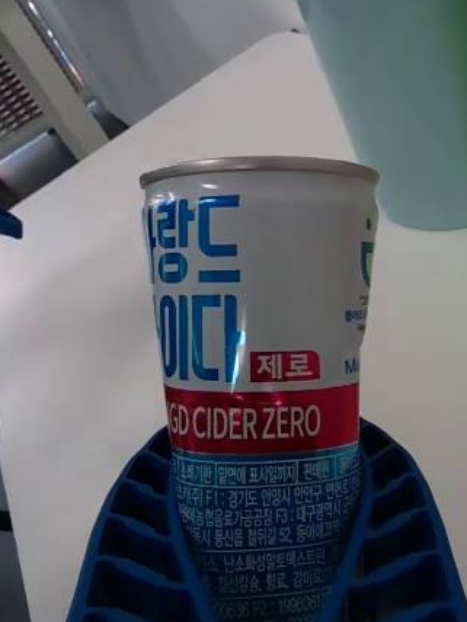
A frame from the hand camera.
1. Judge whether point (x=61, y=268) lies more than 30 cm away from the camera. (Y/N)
Y
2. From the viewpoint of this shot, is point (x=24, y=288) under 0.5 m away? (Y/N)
N
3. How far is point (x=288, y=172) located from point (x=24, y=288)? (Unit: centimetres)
~62.1 cm
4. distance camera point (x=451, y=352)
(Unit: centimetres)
~36.7 cm
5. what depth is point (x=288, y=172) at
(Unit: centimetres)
~10.2 cm
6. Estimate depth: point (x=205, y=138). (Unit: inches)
~29.1 in
